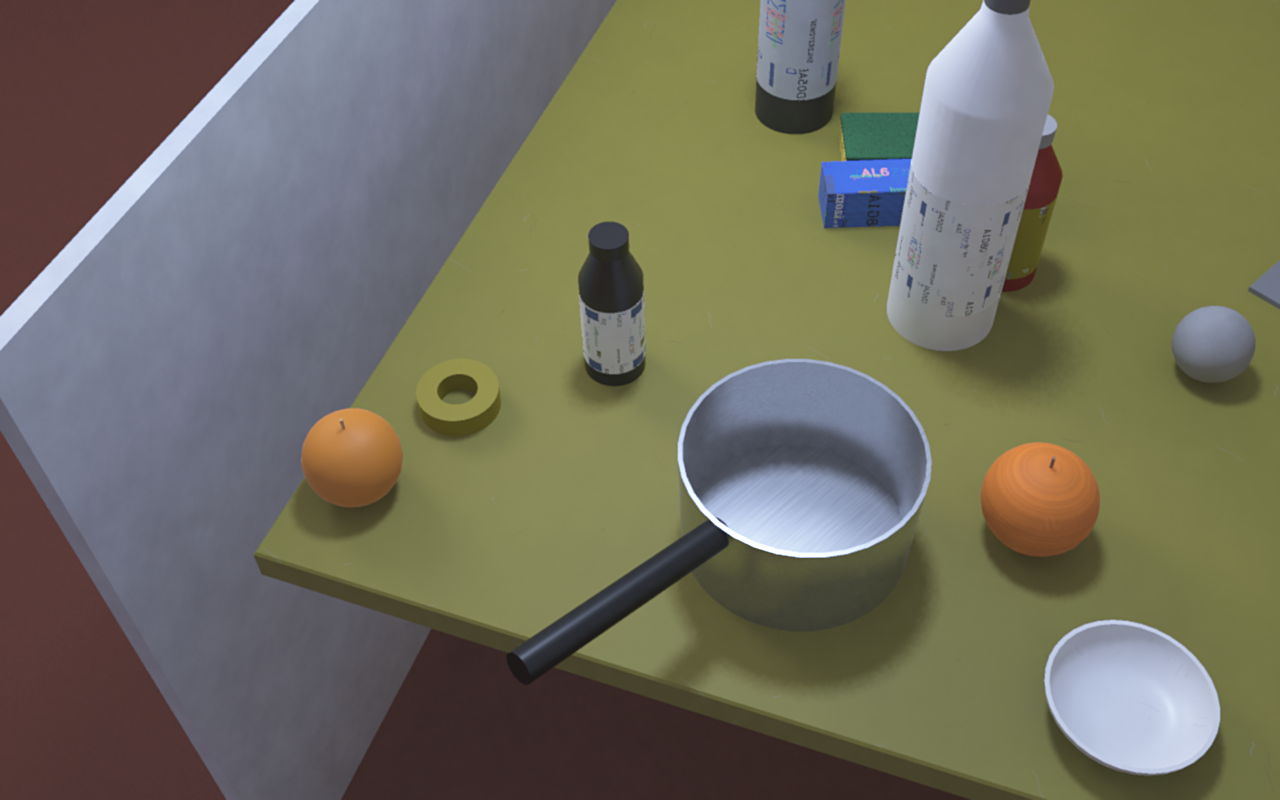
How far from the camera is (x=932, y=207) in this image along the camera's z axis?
0.978 metres

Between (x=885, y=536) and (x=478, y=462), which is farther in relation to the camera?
(x=478, y=462)

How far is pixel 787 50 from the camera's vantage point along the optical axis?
1.195m

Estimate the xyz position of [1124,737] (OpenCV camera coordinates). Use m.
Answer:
(0.311, 0.217, 0.850)

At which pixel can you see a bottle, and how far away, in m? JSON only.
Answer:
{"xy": [612, 307], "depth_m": 0.992}

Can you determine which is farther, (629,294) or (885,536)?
(629,294)

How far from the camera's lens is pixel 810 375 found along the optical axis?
954mm

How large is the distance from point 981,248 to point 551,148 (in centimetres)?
44.9

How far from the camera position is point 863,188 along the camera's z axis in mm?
1148

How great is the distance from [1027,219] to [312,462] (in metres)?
0.587

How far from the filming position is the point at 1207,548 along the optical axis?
37.30 inches

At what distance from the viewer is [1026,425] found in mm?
1025

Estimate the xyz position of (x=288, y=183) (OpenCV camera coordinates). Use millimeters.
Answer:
(-313, -193, 1178)

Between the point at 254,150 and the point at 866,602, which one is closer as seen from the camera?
the point at 866,602

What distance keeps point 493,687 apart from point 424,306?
77.9 centimetres

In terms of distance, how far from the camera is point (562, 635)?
0.775 meters

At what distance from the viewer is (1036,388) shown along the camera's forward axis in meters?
1.049

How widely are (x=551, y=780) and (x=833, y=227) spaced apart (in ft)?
2.785

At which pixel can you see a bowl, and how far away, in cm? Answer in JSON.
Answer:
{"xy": [1131, 697], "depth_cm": 86.8}
